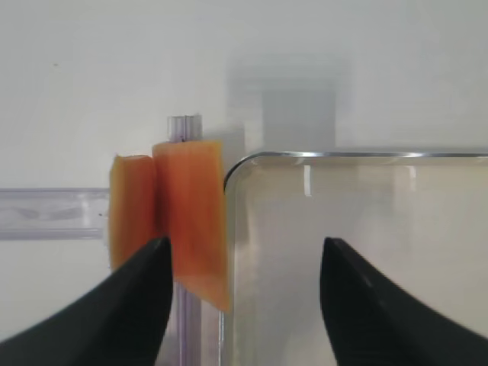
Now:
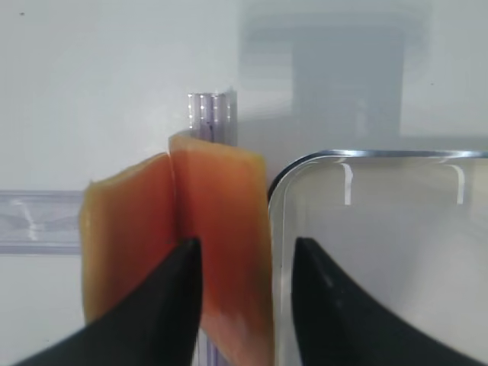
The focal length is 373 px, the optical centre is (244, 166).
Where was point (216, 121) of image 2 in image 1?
[187, 135]
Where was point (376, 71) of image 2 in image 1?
[297, 103]
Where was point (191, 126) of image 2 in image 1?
[168, 139]
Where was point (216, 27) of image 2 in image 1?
[188, 71]
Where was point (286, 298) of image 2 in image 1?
[238, 269]
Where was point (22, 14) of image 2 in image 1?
[46, 57]
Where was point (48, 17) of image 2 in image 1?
[65, 60]
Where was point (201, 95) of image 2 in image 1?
[177, 117]
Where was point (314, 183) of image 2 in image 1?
[258, 181]
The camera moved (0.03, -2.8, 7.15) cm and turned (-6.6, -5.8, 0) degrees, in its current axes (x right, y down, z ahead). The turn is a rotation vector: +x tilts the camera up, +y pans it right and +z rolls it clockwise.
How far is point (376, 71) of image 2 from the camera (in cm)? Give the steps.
In image 1: (297, 103)
Lens distortion: small
Without the rotation = (297, 103) rotated by (6.6, 5.8, 0) degrees = (338, 56)
Parallax in x = 338 - 376 = -38 px
Pixels from centre = 338 - 244 = 94 px
Depth = (focal length * move right - pixels from centre * move ahead) / parallax = (373 * 0.03 - 94 * 7.15) / (-38) = (11.19 - 672.1) / (-38) = -660.91 / (-38) = 17.4 cm
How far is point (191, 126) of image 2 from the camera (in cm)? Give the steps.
In image 1: (168, 139)
Lens distortion: small
Without the rotation = (168, 139) rotated by (6.6, 5.8, 0) degrees = (206, 96)
Parallax in y = 96 - 126 = -30 px
Pixels from centre = 96 - 166 = -70 px
Depth = (focal length * move down - pixels from centre * move ahead) / parallax = (373 * (-2.8) - (-70) * 7.15) / (-30) = (-1044.4 - (-500.5)) / (-30) = -543.9 / (-30) = 18.1 cm
